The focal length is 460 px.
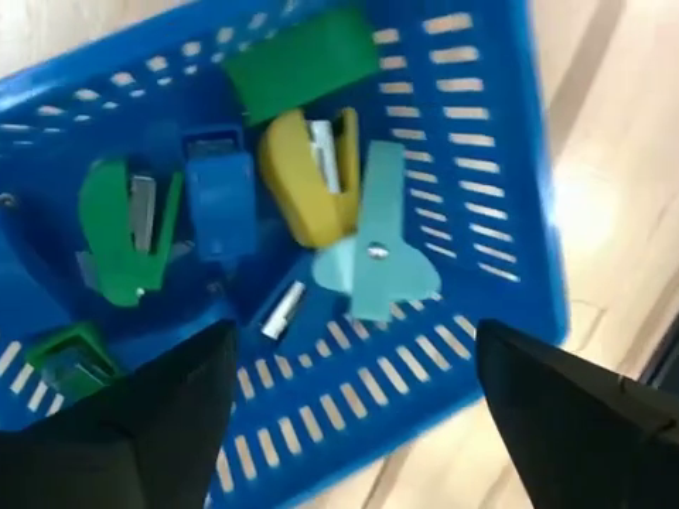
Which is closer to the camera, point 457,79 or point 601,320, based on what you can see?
point 457,79

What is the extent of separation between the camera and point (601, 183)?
0.19 meters

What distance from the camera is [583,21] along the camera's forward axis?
0.534ft

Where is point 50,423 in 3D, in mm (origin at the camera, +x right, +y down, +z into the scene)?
(-37, 22, 57)

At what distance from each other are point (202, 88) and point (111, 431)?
0.10m

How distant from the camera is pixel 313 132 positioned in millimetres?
120

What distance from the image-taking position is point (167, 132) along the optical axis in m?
0.12

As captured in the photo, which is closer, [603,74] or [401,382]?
[401,382]

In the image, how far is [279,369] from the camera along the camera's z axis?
0.489 feet

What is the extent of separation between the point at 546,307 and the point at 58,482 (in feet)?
0.39

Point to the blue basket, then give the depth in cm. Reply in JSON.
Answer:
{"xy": [283, 279], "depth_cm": 14.6}

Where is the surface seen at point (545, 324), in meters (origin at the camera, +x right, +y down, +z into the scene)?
(0.057, 0.019, 0.128)

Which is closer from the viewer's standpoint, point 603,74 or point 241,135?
point 241,135

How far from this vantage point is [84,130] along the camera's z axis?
0.379ft

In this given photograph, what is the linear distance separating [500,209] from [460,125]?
0.03 meters

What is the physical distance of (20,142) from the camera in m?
0.10

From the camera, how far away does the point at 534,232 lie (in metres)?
0.12
